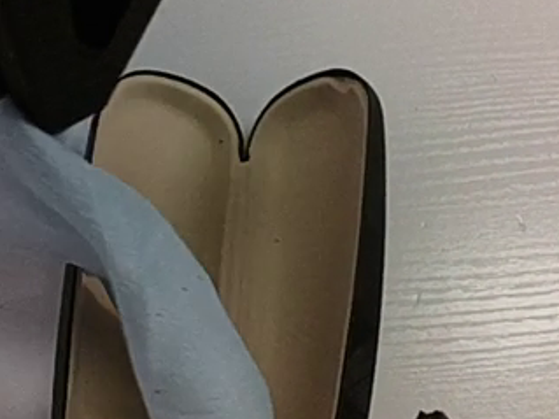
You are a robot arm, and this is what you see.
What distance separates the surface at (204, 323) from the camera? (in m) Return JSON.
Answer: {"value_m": 0.119}
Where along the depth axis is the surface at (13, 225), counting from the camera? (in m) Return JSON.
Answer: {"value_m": 0.105}
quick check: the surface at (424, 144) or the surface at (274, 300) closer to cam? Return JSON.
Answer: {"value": "surface at (274, 300)"}
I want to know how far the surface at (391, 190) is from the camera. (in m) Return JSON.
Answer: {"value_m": 0.232}
